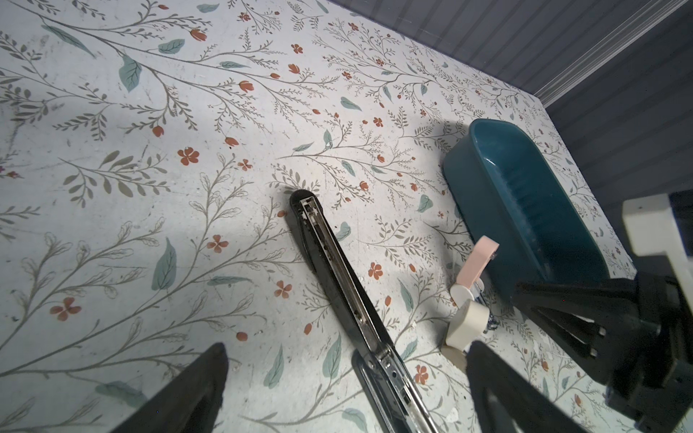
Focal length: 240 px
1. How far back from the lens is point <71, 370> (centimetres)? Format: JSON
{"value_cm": 14}
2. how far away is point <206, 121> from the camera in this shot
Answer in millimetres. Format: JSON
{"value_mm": 232}
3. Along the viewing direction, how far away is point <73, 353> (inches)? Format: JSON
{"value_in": 6}
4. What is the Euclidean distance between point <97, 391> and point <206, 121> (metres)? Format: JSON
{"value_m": 0.20}
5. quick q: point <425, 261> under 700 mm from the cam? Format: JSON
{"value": true}
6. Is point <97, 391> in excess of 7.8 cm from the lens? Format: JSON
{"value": true}
